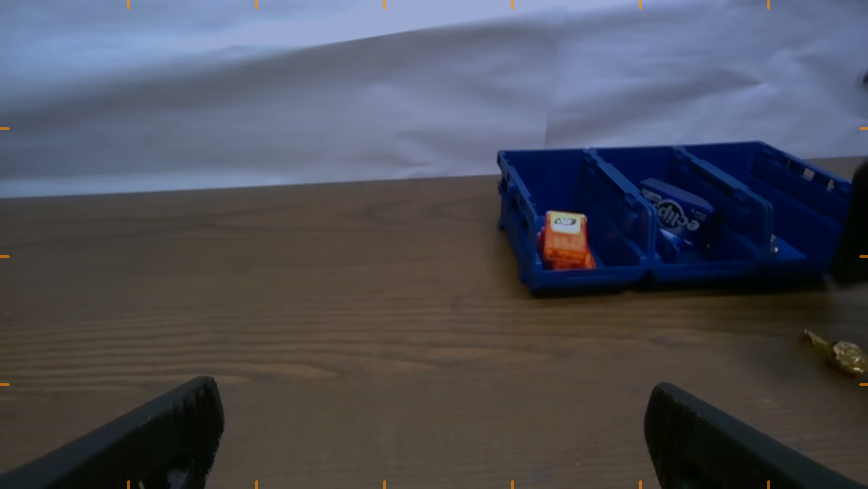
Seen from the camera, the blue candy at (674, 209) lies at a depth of 0.423 meters.
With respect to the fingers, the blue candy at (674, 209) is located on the right.
